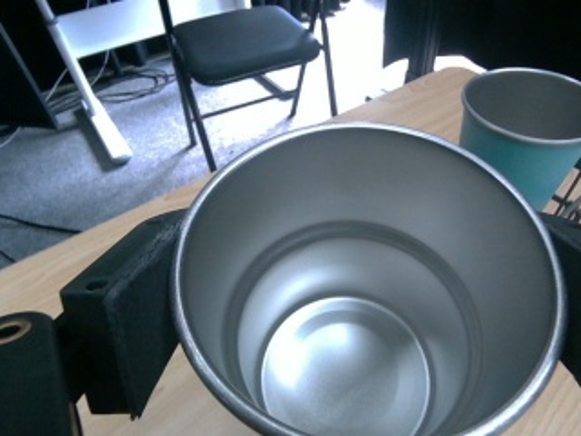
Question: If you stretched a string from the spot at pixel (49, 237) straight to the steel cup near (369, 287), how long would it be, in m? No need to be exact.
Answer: 1.39 m

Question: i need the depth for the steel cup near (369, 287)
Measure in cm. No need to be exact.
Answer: 12 cm

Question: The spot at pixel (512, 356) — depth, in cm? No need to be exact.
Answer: 8 cm

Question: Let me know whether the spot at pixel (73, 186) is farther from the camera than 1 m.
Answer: yes

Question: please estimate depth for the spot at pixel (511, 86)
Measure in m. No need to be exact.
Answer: 0.26 m

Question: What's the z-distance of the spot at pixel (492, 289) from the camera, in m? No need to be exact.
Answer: 0.09 m

